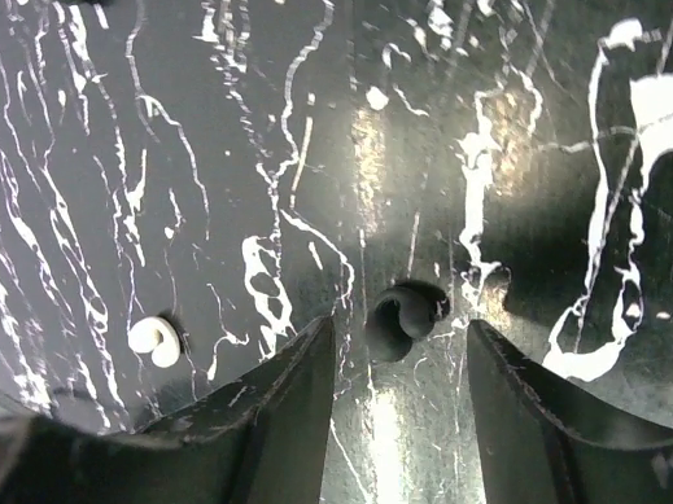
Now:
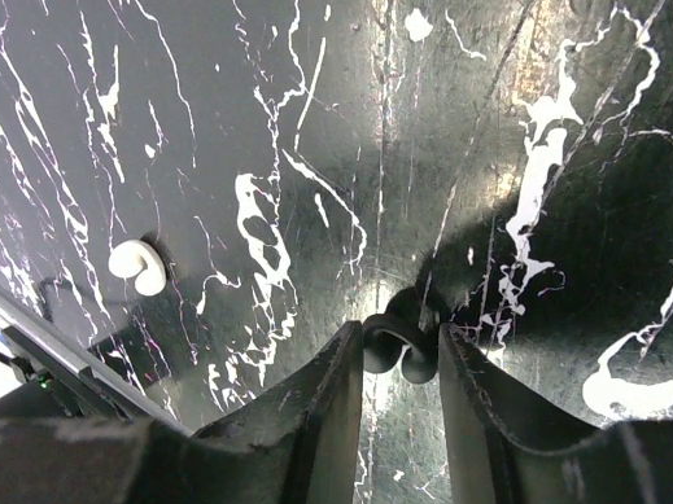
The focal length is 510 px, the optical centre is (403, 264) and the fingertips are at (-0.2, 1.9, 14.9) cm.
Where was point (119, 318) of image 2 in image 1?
[133, 402]
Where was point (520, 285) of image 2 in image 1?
[478, 287]
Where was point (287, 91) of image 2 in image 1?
[282, 162]
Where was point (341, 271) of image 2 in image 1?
[335, 307]
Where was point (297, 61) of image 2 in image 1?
[291, 138]
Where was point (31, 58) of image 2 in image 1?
[70, 172]
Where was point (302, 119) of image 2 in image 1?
[296, 183]
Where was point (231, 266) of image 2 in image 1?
[240, 324]
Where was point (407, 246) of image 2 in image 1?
[387, 272]
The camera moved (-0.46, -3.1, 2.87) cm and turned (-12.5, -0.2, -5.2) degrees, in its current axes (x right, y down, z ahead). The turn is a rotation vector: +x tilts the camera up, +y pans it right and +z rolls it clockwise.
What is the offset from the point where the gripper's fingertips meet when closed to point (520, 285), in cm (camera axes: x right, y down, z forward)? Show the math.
In image 1: (478, 287)
Lens distortion: small
Without the rotation = (478, 287) rotated by (12.5, 0.2, 5.2) degrees = (483, 182)
Parallax in y = 182 - 285 = -103 px
Pixels from centre = 182 - 264 = -82 px
Depth = (focal length * move down - pixels from centre * move ahead) / parallax = (510 * (-3.1) - (-82) * 2.87) / (-103) = (-1581 - (-235.34)) / (-103) = -1345.66 / (-103) = 13.1 cm
Right of the camera = (x - centre x) * depth / focal length = (520 - 403) * 13.1 / 510 = 3.0 cm
Down from the camera = (y - centre y) * depth / focal length = (285 - 264) * 13.1 / 510 = 0.5 cm
Offset = (right, down, depth) - fingertips = (3.0, 0.5, 13.1) - (-0.2, 1.9, 14.9) = (3.2, -1.4, -1.8) cm
Between the fingers? no
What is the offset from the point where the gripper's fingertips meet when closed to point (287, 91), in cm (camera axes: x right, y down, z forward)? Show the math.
In image 1: (282, 162)
Lens distortion: small
Without the rotation = (282, 162) rotated by (12.5, 0.2, 5.2) degrees = (291, 28)
Parallax in y = 28 - 91 = -63 px
Pixels from centre = 28 - 264 = -236 px
Depth = (focal length * move down - pixels from centre * move ahead) / parallax = (510 * (-3.1) - (-236) * 2.87) / (-63) = (-1581 - (-677.32)) / (-63) = -903.68 / (-63) = 14.3 cm
Right of the camera = (x - centre x) * depth / focal length = (287 - 403) * 14.3 / 510 = -3.3 cm
Down from the camera = (y - centre y) * depth / focal length = (91 - 264) * 14.3 / 510 = -4.9 cm
Offset = (right, down, depth) - fingertips = (-3.3, -4.9, 14.3) - (-0.2, 1.9, 14.9) = (-3.1, -6.8, -0.6) cm
Between the fingers? no
